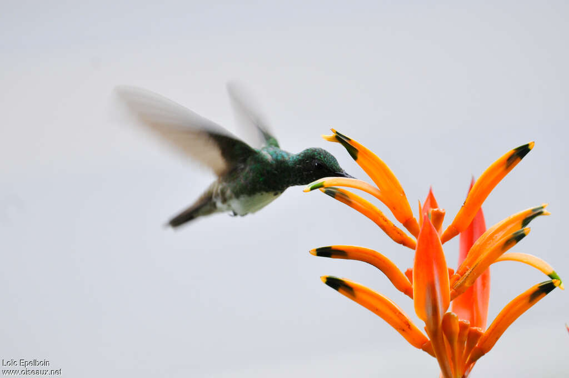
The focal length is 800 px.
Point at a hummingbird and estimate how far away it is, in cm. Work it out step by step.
Position in the image: (230, 154)
Edge pixels: (115, 89), (351, 176)
Span in pixels = √((351 - 115)² + (176 - 89)²) = 252 px
Actual span ≈ 11.0 cm
Depth = focal length · actual span / span in pixels = 800 · 11.0 / 252 = 34.9 cm
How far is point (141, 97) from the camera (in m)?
0.305
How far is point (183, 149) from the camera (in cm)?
34.2
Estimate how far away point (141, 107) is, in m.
0.310
